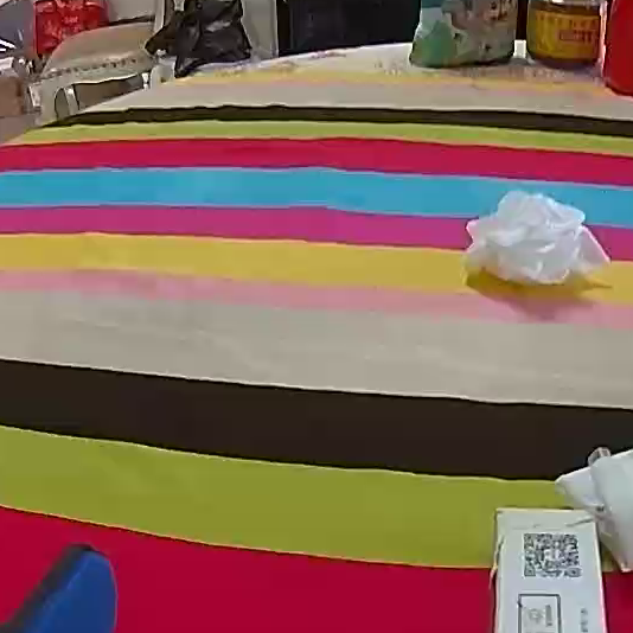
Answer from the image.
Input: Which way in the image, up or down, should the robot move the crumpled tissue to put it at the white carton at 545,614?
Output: Down
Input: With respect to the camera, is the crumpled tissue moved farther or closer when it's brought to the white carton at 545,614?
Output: Closer
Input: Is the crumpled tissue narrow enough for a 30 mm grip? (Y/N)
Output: N
